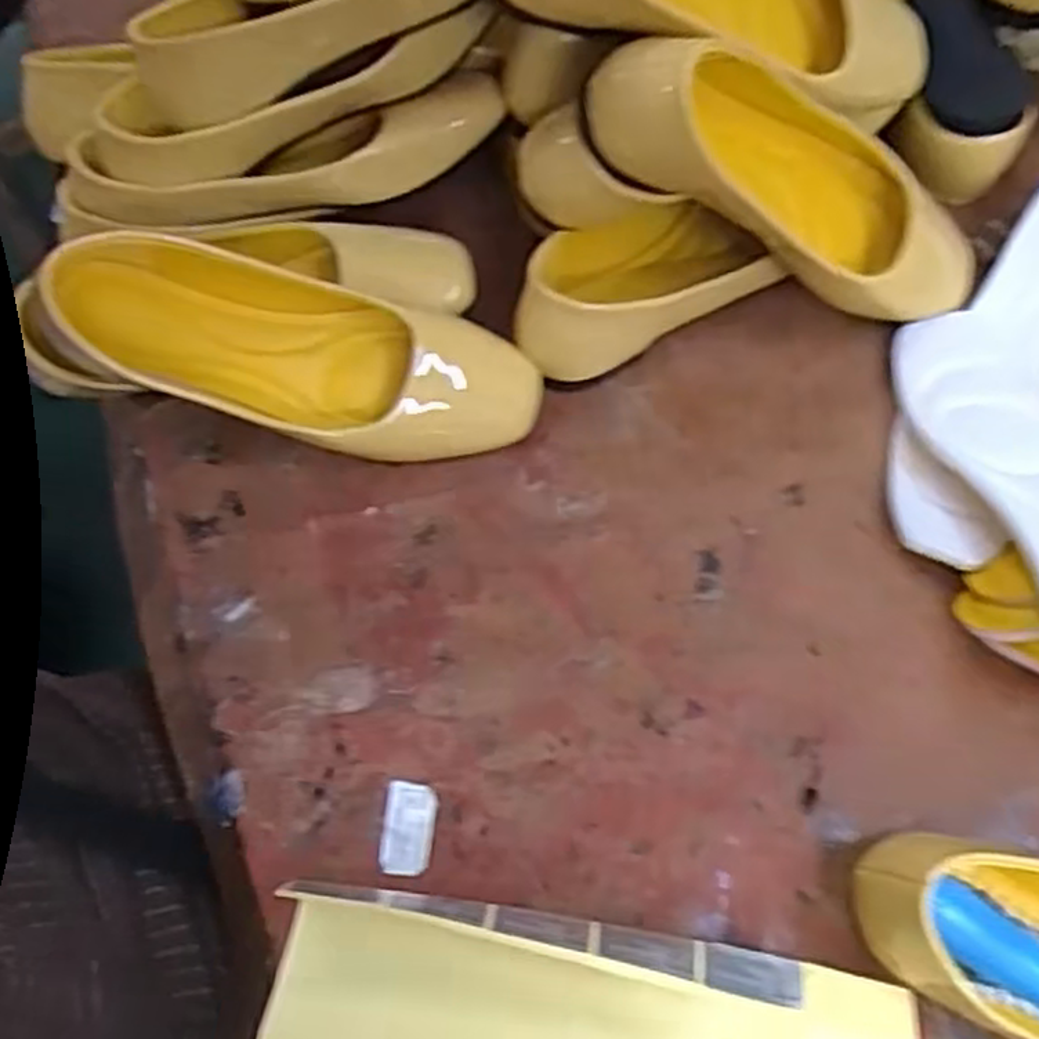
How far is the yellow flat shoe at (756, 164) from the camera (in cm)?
48.7
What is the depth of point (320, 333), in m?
0.47
